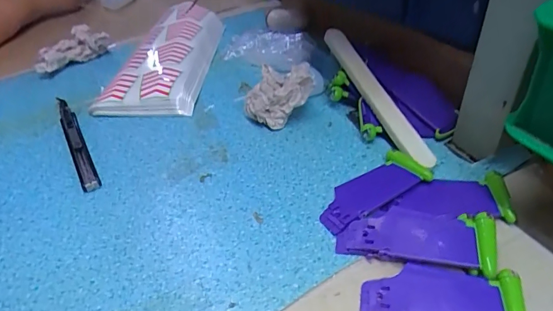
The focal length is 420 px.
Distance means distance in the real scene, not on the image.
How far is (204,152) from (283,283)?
5.83 inches

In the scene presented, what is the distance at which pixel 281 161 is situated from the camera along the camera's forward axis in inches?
14.05

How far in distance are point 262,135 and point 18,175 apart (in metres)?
0.22

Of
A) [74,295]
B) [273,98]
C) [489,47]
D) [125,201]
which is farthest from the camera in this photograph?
[273,98]

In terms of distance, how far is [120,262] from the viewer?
28.8 centimetres

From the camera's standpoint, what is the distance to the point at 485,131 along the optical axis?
322 millimetres

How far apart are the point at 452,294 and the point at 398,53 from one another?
23.6 centimetres

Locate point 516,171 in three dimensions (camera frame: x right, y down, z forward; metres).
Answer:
(0.189, 0.013, 0.330)

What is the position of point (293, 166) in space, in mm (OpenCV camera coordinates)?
(14, 10, 350)

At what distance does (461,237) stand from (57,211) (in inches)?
11.70

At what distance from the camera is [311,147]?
1.210 ft

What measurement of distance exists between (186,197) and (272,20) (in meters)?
0.31

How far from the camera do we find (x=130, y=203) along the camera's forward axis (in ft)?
1.08

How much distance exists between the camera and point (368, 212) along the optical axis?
297 millimetres

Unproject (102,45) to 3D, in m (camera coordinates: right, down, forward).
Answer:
(-0.206, -0.129, 0.494)

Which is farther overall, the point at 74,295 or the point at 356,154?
the point at 356,154

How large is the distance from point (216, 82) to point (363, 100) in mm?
166

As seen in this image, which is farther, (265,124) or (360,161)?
(265,124)

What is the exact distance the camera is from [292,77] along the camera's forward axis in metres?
0.38

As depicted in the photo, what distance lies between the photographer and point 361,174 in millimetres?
339

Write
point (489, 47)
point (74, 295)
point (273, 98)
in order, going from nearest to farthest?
1. point (74, 295)
2. point (489, 47)
3. point (273, 98)

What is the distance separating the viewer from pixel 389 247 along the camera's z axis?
0.895 ft

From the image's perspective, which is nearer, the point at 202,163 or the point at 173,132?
the point at 202,163
